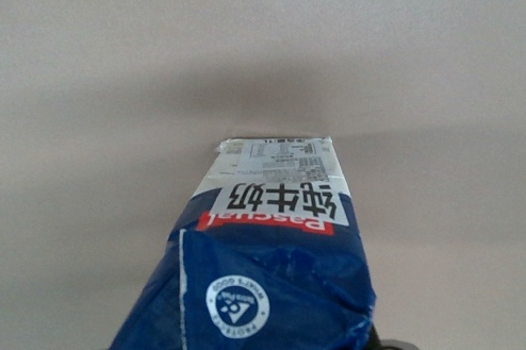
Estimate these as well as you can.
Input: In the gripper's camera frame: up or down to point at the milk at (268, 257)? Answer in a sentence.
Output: Shift up, then it points at the milk at (268, 257).
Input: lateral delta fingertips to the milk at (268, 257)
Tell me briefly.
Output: Probably 3 mm to the right.
